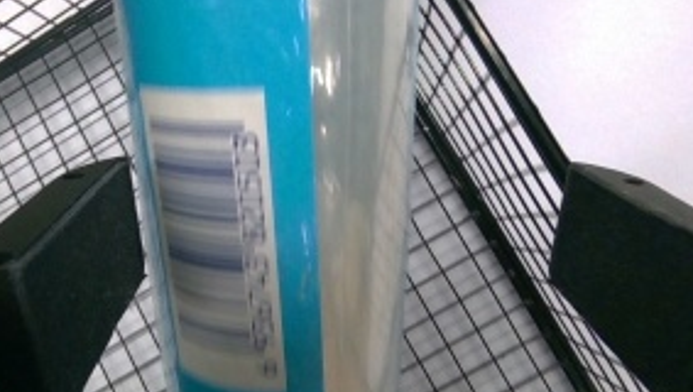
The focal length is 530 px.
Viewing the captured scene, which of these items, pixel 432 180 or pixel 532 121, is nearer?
pixel 532 121

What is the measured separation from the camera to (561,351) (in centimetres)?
20.9

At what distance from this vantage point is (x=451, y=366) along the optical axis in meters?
0.210

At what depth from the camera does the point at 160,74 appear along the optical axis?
0.088 meters

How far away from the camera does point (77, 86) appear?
221 mm

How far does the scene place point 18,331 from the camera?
0.065m

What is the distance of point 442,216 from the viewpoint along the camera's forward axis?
0.214 meters

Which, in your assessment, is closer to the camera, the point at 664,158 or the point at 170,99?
the point at 170,99

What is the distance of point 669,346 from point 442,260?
0.135m

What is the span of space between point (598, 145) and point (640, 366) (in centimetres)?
14.7

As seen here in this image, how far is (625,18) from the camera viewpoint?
0.703 feet

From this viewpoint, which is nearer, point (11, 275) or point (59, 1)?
point (11, 275)

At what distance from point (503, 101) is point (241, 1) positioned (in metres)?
0.152

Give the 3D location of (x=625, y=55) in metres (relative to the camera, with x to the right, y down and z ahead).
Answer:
(0.108, -0.055, 0.213)

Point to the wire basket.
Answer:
(490,314)

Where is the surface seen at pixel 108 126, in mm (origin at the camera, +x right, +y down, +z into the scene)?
(-102, -30, 221)

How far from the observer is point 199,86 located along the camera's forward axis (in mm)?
86

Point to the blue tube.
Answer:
(265, 192)

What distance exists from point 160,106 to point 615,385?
19.2 centimetres
